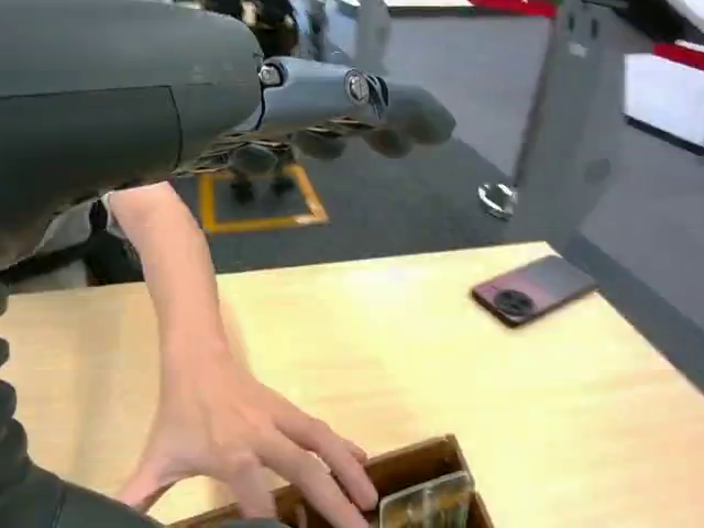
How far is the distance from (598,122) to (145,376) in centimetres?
138.0

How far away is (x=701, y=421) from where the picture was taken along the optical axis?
0.448m

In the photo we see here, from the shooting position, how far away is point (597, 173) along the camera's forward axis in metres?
1.488

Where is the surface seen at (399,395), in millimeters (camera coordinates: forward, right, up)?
(461, 45, -126)

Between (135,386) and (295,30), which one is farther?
(295,30)

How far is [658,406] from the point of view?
1.512ft

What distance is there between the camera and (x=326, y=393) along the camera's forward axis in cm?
46.1

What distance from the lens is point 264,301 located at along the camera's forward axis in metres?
0.559

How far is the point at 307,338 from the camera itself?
1.698ft

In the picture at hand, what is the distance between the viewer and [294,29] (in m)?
1.919

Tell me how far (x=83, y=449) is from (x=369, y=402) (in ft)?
0.835

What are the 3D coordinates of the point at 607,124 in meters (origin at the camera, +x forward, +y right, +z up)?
(1.396, 0.718, 0.392)

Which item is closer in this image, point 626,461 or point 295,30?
point 626,461

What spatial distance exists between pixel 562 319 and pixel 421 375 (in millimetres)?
190

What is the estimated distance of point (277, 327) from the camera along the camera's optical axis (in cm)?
53.0

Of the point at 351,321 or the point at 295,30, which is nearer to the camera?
the point at 351,321

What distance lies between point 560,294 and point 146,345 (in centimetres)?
47.0
